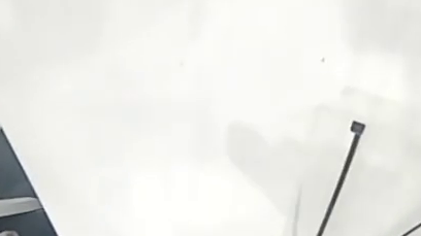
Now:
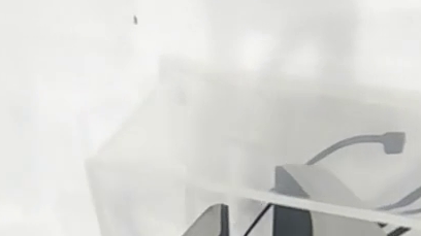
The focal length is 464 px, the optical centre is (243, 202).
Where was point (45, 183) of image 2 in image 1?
[227, 157]
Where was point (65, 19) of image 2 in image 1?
[284, 54]
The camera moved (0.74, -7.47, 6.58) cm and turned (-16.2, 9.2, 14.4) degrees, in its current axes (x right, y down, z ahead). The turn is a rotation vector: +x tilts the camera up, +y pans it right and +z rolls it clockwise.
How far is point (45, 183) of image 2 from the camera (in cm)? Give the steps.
Match in image 1: (227, 157)
Lens distortion: small
Corrected for the turn = (227, 157) rotated by (16.2, -9.2, -14.4) degrees = (118, 32)
Shift in y = 32 - 183 = -151 px
Pixels from centre = 32 - 202 = -170 px
Depth = (focal length * move down - pixels from centre * move ahead) / shift = (464 * (-7.47) - (-170) * 6.58) / (-151) = (-3466.08 - (-1118.6)) / (-151) = -2347.48 / (-151) = 15.5 cm
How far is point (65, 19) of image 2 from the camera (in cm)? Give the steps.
Match in image 1: (284, 54)
Lens distortion: small
Corrected for the turn = (284, 54) rotated by (16.2, -9.2, -14.4) degrees = (148, -107)
Shift in y = -107 - 19 = -126 px
Pixels from centre = -107 - 202 = -309 px
Depth = (focal length * move down - pixels from centre * move ahead) / shift = (464 * (-7.47) - (-309) * 6.58) / (-126) = (-3466.08 - (-2033.22)) / (-126) = -1432.86 / (-126) = 11.4 cm
